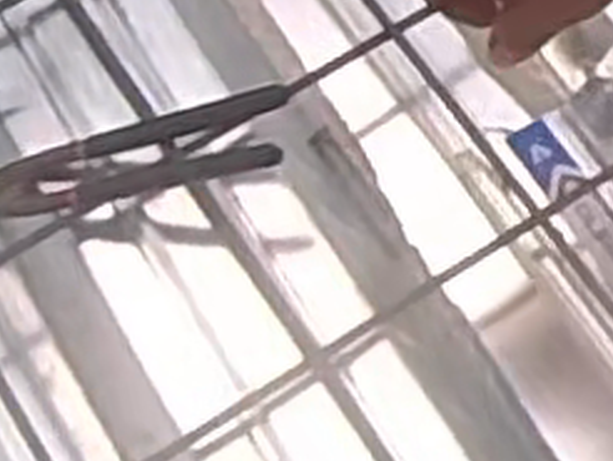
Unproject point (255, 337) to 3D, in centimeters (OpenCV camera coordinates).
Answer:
(-2.9, 6.2, 87.6)

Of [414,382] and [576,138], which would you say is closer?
[414,382]

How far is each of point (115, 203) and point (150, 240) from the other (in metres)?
0.037

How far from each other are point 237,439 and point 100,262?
5.59 inches

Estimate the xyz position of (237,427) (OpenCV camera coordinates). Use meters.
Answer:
(-0.037, 0.108, 0.837)

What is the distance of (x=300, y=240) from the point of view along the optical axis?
36.94 inches

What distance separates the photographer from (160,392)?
86.4 cm

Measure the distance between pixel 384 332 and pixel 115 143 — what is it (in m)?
0.192

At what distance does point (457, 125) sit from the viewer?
92.4cm

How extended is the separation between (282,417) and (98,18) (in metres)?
0.294

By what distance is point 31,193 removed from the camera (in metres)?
0.891

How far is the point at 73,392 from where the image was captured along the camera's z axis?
2.988 feet

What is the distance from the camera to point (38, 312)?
0.935m

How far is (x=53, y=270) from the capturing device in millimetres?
923

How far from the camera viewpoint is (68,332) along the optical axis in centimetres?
92.2

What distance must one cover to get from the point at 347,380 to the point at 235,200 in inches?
5.61

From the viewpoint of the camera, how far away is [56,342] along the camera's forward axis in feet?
3.040

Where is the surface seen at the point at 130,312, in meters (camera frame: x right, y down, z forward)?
(-0.102, 0.048, 0.885)

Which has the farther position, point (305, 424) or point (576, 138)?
point (576, 138)

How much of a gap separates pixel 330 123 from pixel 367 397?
0.198 m
